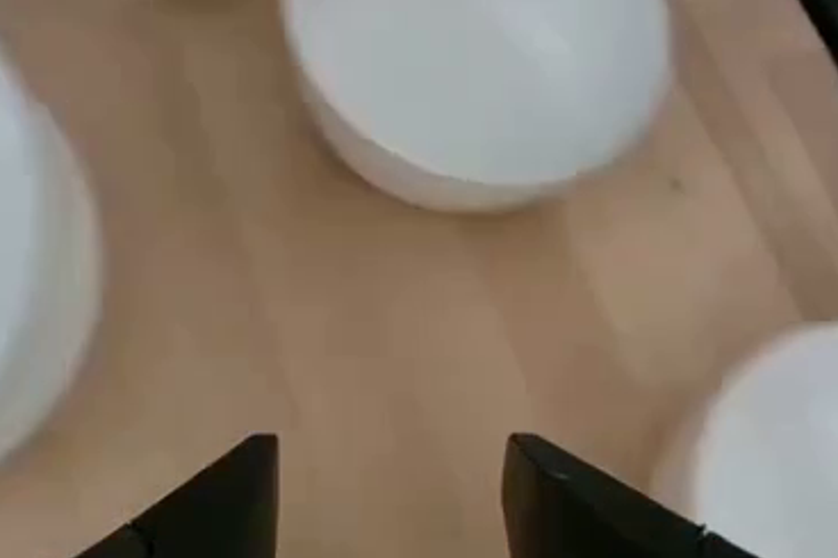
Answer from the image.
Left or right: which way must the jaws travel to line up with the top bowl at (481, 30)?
right
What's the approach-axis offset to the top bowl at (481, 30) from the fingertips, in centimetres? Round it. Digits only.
29
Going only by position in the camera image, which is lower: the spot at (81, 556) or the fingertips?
the spot at (81, 556)
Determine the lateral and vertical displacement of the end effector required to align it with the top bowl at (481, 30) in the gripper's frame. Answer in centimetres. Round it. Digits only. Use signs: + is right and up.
6, 7
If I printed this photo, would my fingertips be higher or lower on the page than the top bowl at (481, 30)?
lower
